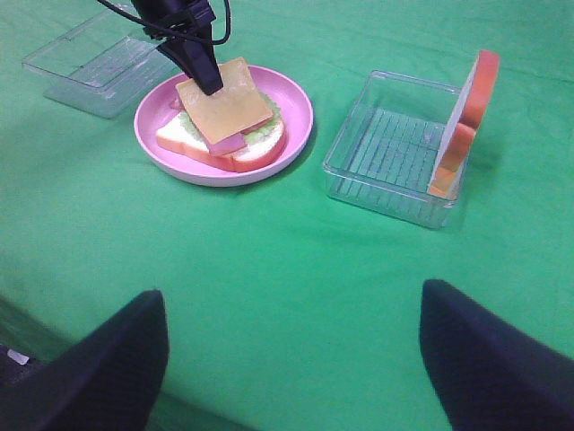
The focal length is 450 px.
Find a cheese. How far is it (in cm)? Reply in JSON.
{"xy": [236, 108], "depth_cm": 51.7}
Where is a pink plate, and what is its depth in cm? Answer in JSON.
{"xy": [154, 112], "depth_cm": 54.0}
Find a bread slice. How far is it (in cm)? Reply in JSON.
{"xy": [178, 136], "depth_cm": 50.3}
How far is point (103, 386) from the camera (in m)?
0.082
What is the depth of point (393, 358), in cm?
36.2
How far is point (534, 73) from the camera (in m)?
0.633
